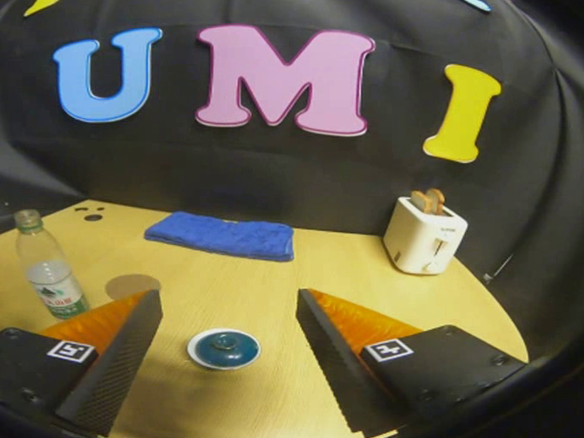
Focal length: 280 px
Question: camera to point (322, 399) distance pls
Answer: around 27 cm

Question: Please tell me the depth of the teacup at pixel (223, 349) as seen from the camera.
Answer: around 32 cm

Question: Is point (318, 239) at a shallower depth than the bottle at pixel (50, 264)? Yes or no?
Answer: no

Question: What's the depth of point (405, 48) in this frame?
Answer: around 47 cm

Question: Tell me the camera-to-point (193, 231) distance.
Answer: around 63 cm

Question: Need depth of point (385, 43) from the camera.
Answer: around 47 cm

